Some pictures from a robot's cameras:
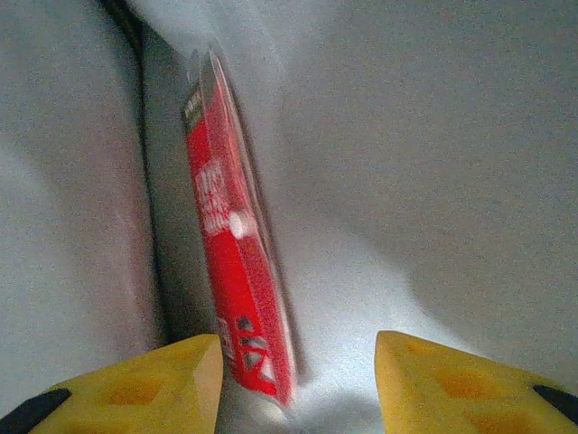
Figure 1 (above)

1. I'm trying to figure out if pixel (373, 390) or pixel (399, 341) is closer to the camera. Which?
Checking pixel (373, 390) against pixel (399, 341), the one with less depth is pixel (399, 341).
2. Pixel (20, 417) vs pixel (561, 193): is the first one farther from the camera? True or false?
False.
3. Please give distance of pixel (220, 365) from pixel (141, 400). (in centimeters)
The real-world distance between pixel (220, 365) and pixel (141, 400) is approximately 2.2 cm.
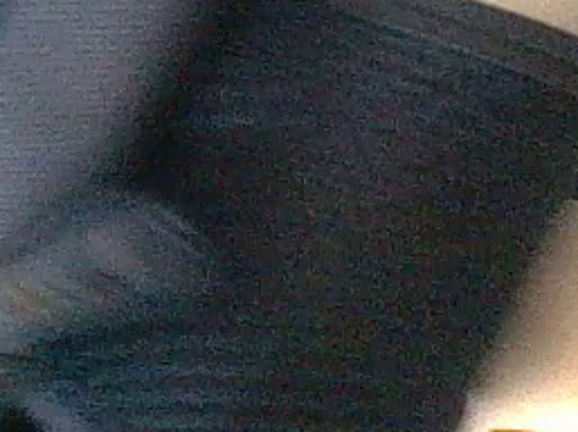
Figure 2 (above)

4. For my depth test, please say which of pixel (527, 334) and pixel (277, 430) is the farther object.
Between pixel (527, 334) and pixel (277, 430), the one lying at greater depth is pixel (527, 334).
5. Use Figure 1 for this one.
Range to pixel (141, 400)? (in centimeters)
The camera's distance to pixel (141, 400) comes out to 7.2 cm.
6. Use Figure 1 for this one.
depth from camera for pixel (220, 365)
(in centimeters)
From where the picture was taken, pixel (220, 365) is about 9.1 cm away.
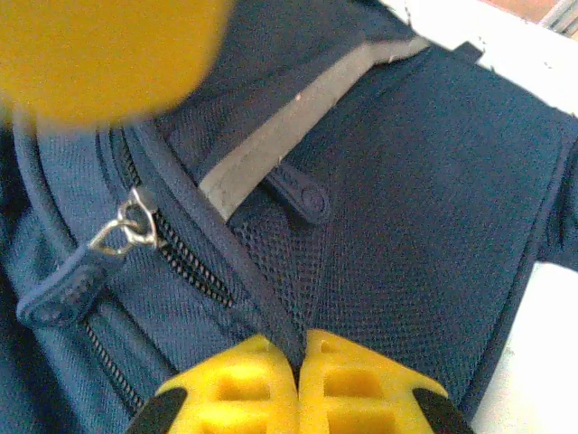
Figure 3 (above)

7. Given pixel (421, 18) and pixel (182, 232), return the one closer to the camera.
Between pixel (182, 232) and pixel (421, 18), the nearer to the camera turns out to be pixel (182, 232).
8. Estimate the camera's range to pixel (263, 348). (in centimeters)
The camera sees pixel (263, 348) at a depth of 8.0 cm.
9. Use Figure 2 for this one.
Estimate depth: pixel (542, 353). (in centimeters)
Pixel (542, 353) is at a depth of 13.8 cm.
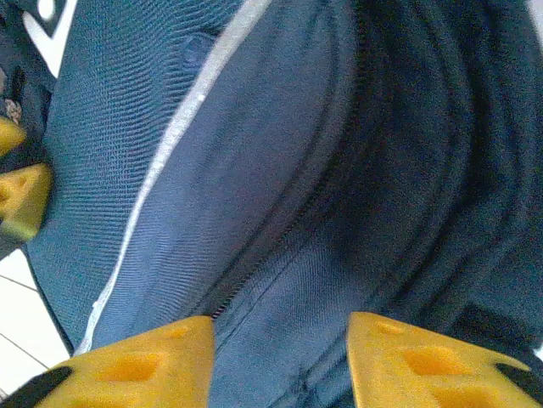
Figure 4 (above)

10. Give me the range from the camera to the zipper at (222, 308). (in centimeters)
The picture puts the zipper at (222, 308) at a depth of 13.1 cm.
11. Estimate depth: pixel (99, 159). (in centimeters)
In this image, the depth of pixel (99, 159) is roughly 16.2 cm.
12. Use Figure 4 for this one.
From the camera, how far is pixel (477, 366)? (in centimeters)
The range from the camera to pixel (477, 366) is 6.2 cm.
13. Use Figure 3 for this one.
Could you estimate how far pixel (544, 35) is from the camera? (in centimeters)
Pixel (544, 35) lies at roughly 48.5 cm from the camera.
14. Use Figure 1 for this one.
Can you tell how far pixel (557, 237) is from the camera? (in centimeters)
Measured from the camera, pixel (557, 237) is 8.5 cm away.
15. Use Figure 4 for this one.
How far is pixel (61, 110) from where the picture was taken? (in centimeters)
Pixel (61, 110) is at a depth of 17.7 cm.
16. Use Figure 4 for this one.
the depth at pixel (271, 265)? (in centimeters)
From where the picture was taken, pixel (271, 265) is about 11.7 cm away.
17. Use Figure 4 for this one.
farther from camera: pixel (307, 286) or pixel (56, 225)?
Of pixel (307, 286) and pixel (56, 225), the one farther from the camera is pixel (56, 225).
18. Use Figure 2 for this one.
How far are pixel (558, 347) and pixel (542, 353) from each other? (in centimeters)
The 3D distance between pixel (558, 347) and pixel (542, 353) comes to 0.3 cm.
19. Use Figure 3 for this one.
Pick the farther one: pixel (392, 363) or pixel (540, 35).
Measured from the camera, the farther of pixel (392, 363) and pixel (540, 35) is pixel (540, 35).
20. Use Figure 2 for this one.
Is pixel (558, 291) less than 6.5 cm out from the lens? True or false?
False.
